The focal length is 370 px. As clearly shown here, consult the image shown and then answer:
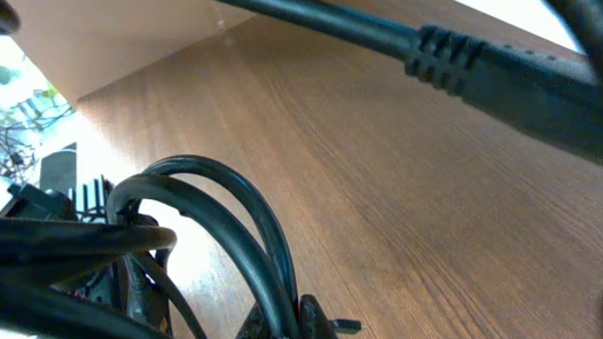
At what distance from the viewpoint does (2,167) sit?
230.2 cm

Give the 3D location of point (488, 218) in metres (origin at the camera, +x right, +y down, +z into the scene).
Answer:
(0.214, 0.056, 0.427)

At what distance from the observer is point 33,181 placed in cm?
216.1

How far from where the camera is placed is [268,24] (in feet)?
2.92

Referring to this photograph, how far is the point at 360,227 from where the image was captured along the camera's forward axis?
458 millimetres

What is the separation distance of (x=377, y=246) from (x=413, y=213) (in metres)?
0.06

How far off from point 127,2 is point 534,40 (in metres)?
0.79

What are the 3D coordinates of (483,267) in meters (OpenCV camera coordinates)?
(0.191, 0.103, 0.391)

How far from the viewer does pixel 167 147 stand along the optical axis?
660 millimetres

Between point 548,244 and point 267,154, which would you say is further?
point 267,154

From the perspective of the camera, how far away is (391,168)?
0.51 meters

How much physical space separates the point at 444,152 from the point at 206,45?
632 millimetres

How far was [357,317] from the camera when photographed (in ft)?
1.26

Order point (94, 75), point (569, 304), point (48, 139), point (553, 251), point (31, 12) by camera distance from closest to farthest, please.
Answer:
point (569, 304)
point (553, 251)
point (31, 12)
point (94, 75)
point (48, 139)

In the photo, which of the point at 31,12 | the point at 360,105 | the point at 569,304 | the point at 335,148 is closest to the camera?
the point at 569,304

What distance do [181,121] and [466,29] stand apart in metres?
0.55

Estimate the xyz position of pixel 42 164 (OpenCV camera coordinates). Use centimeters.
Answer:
(-160.7, -3.2, 226.0)

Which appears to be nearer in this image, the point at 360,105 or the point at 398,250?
the point at 398,250

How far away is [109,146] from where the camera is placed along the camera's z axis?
705 millimetres

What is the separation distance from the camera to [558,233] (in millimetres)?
398

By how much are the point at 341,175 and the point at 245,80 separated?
1.097 ft

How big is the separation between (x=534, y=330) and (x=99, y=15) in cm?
92.3

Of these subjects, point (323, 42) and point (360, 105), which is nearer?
point (360, 105)
